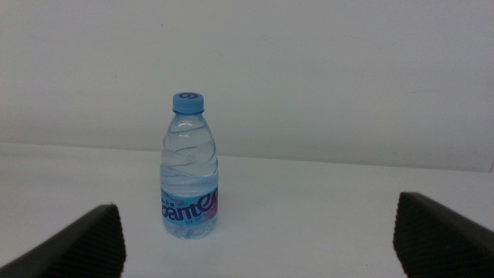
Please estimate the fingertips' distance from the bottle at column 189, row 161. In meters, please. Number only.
0.253
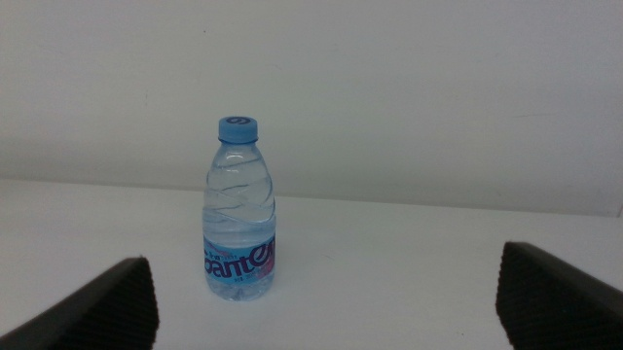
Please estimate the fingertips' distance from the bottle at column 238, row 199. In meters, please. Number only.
0.252
